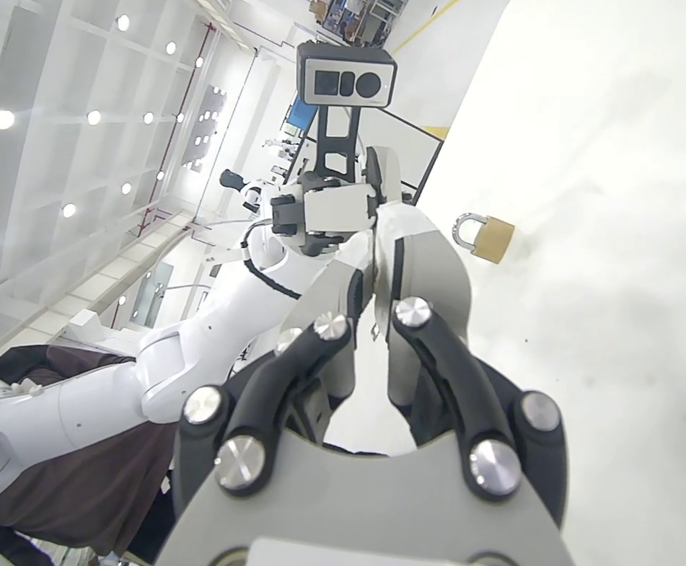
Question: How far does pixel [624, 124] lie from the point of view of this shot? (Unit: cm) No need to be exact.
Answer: 25 centimeters

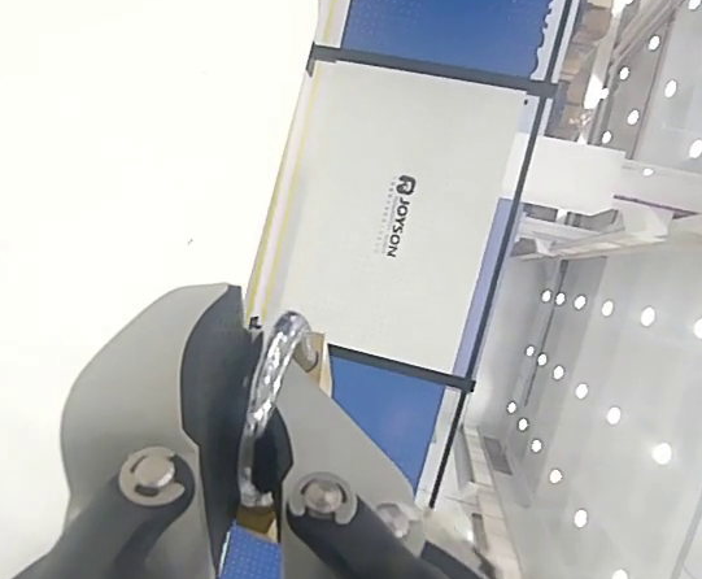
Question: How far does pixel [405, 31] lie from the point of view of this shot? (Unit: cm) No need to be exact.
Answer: 296 centimeters

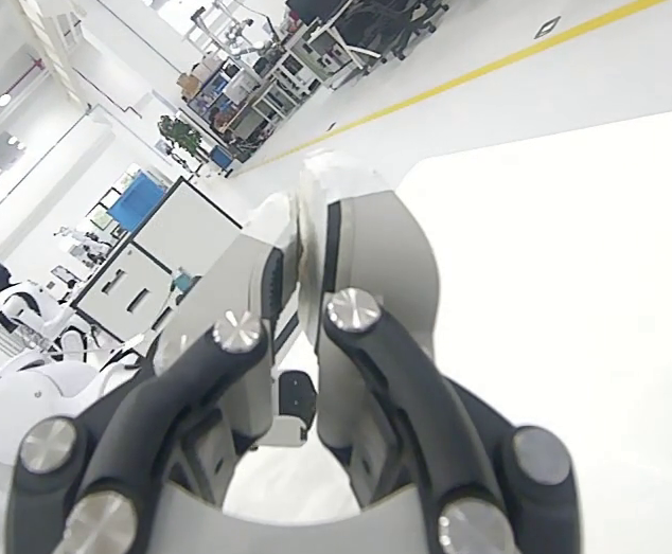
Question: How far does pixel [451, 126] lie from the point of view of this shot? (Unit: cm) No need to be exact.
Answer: 265 centimeters

